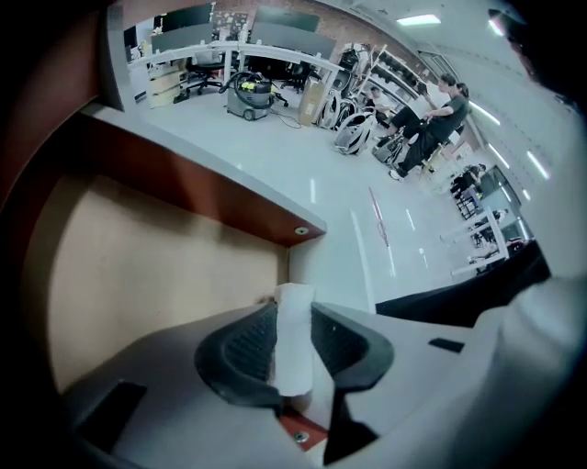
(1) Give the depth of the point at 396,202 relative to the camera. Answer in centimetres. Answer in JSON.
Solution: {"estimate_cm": 128.6}
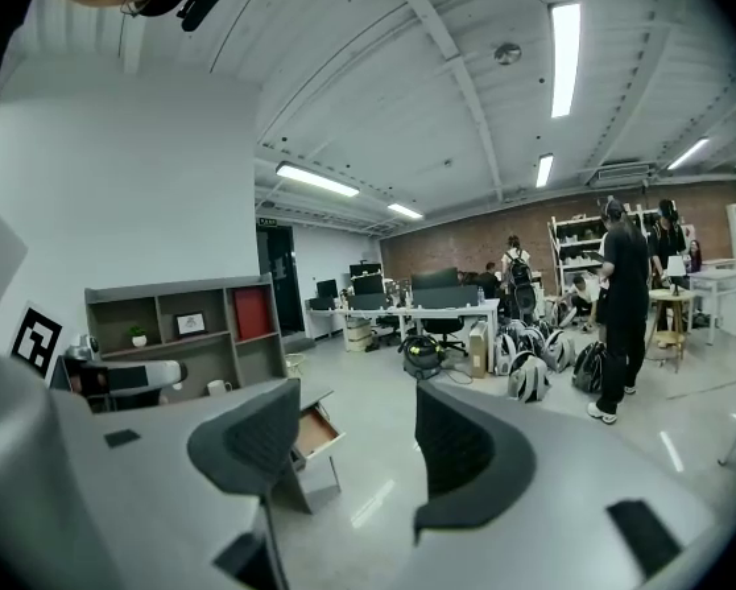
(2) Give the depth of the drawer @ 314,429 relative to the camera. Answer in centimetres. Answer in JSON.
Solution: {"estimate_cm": 81.3}
